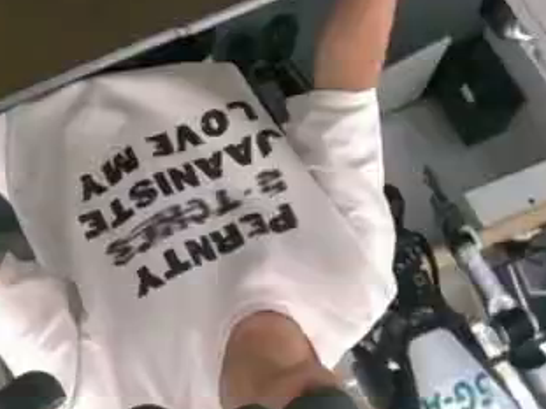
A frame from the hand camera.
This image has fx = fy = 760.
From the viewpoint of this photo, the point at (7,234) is 267.5cm away.
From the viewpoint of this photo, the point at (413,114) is 314.1cm away.
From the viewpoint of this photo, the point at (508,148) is 301.7cm away.
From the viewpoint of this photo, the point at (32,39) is 30.7cm away.
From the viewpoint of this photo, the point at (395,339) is 197.3cm away.
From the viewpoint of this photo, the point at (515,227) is 275.8cm away.
